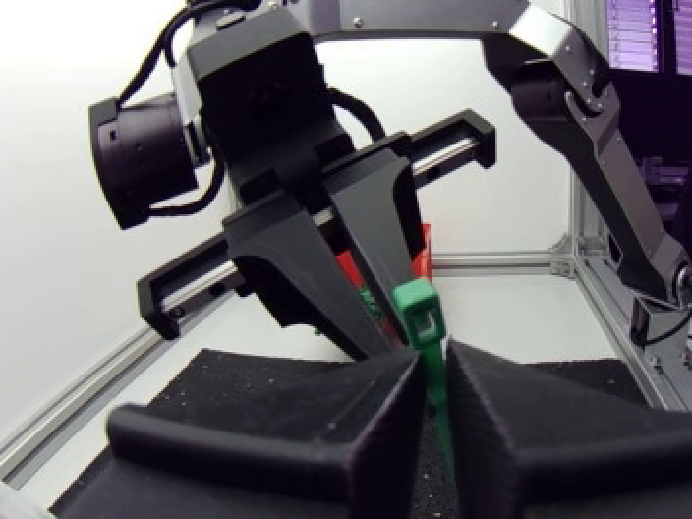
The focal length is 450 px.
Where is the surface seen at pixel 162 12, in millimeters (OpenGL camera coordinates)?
(-357, 430, -675)

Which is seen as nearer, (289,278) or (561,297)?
(289,278)

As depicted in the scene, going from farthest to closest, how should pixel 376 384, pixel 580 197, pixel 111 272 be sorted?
pixel 580 197, pixel 111 272, pixel 376 384

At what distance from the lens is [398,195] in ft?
0.515

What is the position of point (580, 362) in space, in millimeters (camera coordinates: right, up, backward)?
(287, -135, -491)

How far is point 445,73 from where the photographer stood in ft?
2.586

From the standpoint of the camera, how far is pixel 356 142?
0.875 metres

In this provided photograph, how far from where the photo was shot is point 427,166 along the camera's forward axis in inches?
7.04

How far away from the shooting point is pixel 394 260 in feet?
0.454

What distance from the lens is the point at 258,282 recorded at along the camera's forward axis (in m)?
0.162

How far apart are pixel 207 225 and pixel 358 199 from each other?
31.27 inches

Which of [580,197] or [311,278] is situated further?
[580,197]

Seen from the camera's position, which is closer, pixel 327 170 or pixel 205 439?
pixel 205 439

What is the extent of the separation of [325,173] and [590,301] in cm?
64.6

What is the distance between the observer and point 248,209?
164 mm

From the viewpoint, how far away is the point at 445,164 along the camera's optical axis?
0.180m

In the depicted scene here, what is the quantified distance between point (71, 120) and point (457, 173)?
0.696 meters

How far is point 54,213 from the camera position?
51.2 centimetres

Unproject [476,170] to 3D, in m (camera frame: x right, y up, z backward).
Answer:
(0.254, 0.176, -0.835)

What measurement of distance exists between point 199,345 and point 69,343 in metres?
0.224

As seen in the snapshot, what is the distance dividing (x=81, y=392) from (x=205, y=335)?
0.859ft

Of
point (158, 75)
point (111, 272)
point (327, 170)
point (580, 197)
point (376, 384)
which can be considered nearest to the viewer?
point (376, 384)

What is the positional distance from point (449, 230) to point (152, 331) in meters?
0.597
